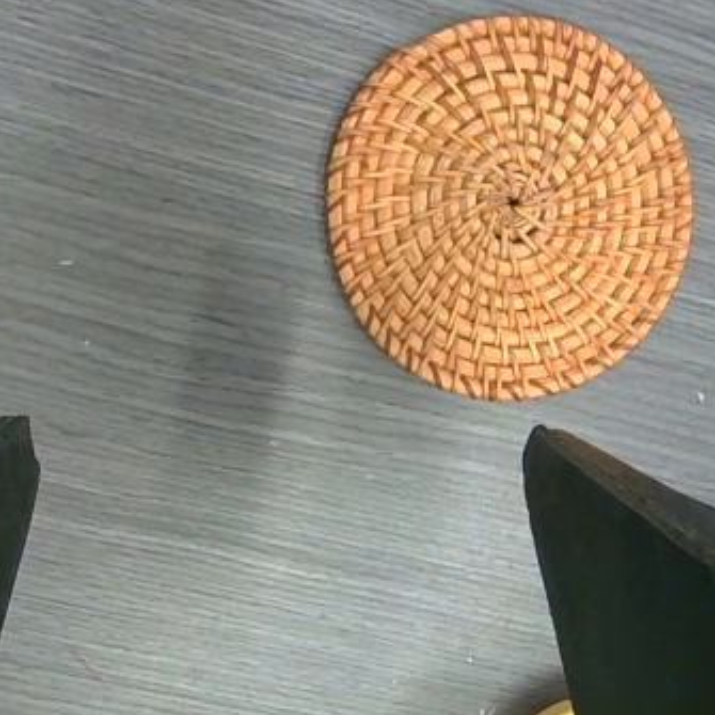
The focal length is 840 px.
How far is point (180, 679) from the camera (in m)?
0.24
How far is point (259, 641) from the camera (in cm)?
23.8
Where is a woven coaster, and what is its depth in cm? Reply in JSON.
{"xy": [511, 193], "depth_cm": 23.2}
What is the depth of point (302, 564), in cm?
23.8
